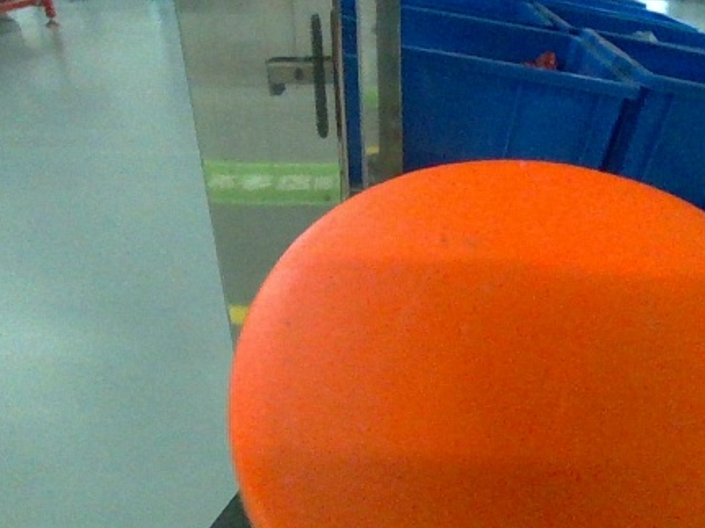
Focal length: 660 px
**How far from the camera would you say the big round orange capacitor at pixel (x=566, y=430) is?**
6.5cm

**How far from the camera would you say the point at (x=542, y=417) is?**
6.5cm

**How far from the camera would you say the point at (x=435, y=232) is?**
8.4cm

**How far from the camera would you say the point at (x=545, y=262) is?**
7.9cm

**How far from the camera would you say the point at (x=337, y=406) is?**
7.0cm

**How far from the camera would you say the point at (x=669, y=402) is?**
6.5cm

